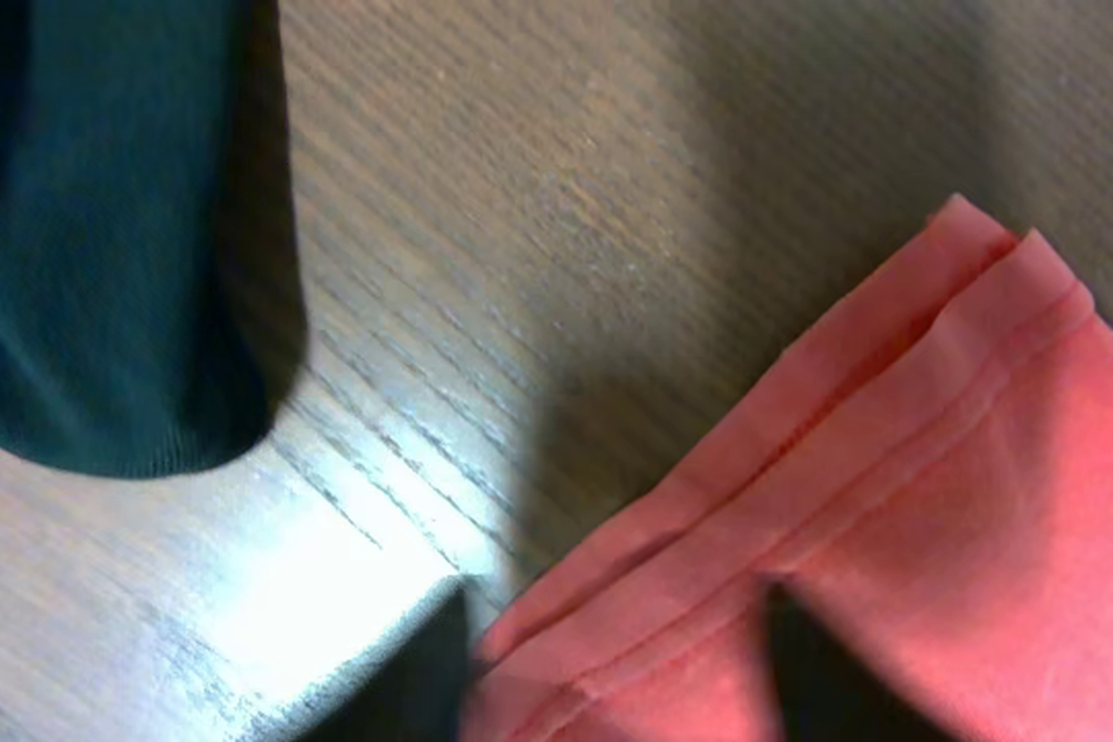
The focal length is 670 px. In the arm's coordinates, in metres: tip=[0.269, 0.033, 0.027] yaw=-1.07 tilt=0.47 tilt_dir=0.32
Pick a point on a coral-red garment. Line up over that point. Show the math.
Coral-red garment: pixel (959, 475)
Spot straight below the gripper: (597, 541)
Gap right in the picture ~ 0.072 m
Gap up in the picture ~ 0.013 m
Picture right, in the arm's axes = (cos(yaw), sin(yaw)) = (cos(-1.07), sin(-1.07)) = (0.480, -0.877)
Picture up, in the arm's axes = (-sin(yaw), cos(yaw)) = (0.877, 0.480)
Move = gap right * picture right + gap up * picture up = 0.072 * (0.480, -0.877) + 0.013 * (0.877, 0.480) = (0.046, -0.057) m
Goal = tip + move = (0.269, 0.033) + (0.046, -0.057) = (0.315, -0.024) m
Length of the move = sqrt(0.046**2 + (-0.057)**2) = 0.073 m
Lined up already (within 0.02 m)? 0.073 >= 0.02, so no
